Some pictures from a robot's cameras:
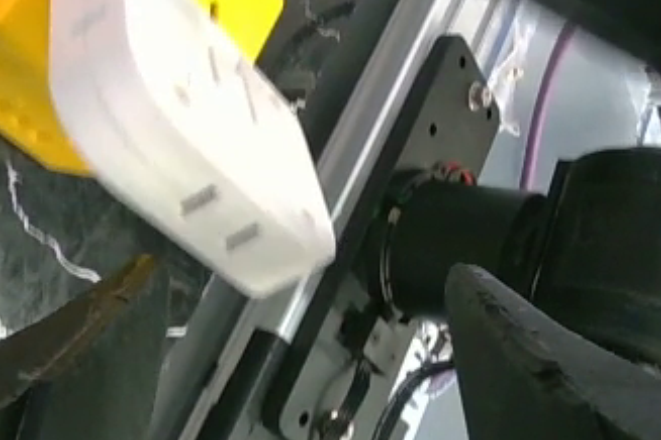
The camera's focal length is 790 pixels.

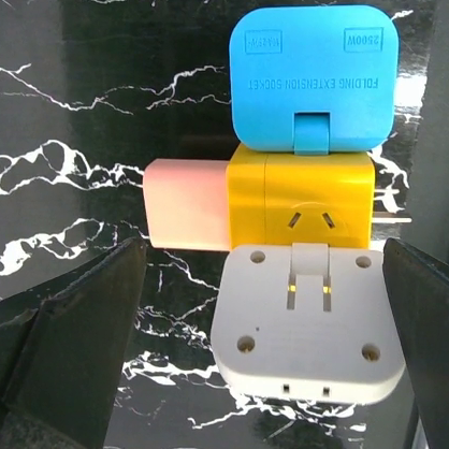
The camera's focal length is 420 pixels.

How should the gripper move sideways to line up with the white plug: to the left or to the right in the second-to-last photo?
Left.
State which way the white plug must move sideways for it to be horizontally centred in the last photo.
Left.
